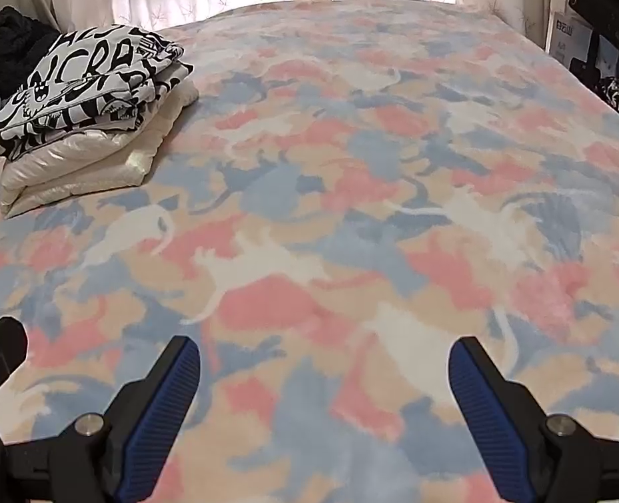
Operator: Who's farther from the camera here, pixel (568, 341) or pixel (207, 242)?
Robot: pixel (207, 242)
Operator: Who's farther from the camera here, pixel (186, 277) or pixel (66, 174)?
Robot: pixel (66, 174)
Operator: Who's farther from the camera here, pixel (396, 327) or pixel (534, 198)?
Robot: pixel (534, 198)
Operator: How far off is pixel (73, 33) from whoever took this picture? Measure in inches.
Robot: 24.3in
Operator: Checking: how far is pixel (186, 277) from pixel (534, 198)? Measure in inches.
Robot: 16.6in
Operator: How distant is pixel (207, 242) from pixel (568, 341)? Measure in inches.
Robot: 15.3in
